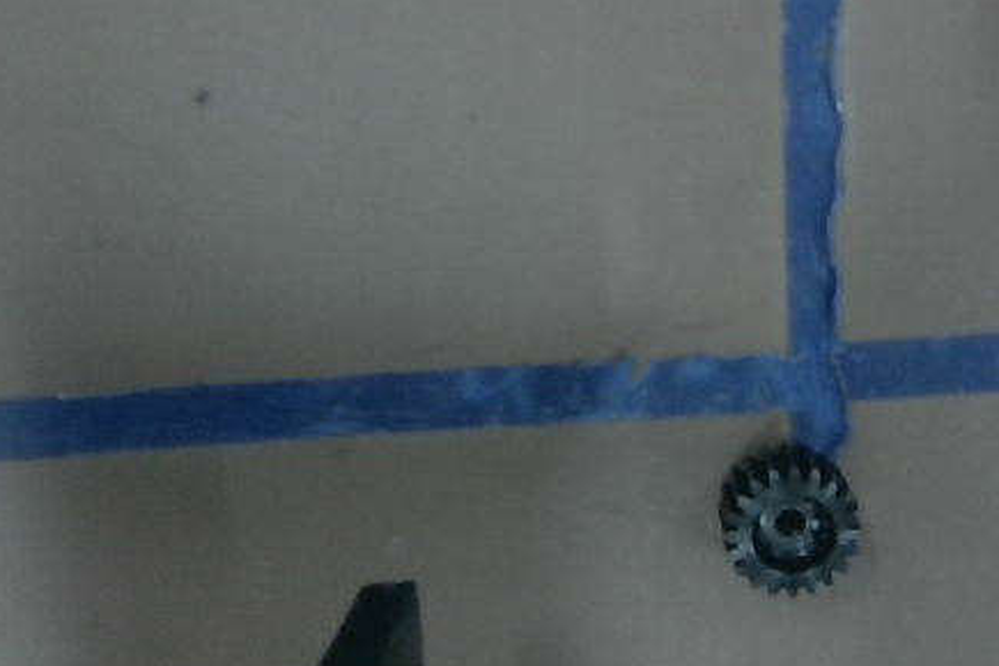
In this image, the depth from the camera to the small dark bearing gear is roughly 170 mm.
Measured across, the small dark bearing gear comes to 22 mm.
